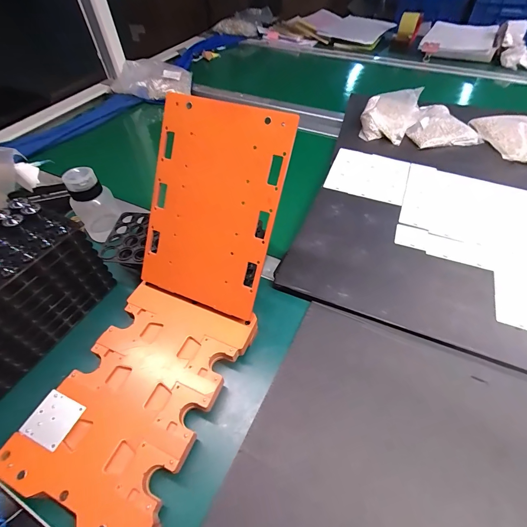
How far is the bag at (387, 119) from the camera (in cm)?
70.3
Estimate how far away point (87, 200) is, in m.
0.45
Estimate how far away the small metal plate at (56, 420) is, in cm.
31.0
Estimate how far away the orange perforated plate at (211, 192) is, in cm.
35.5
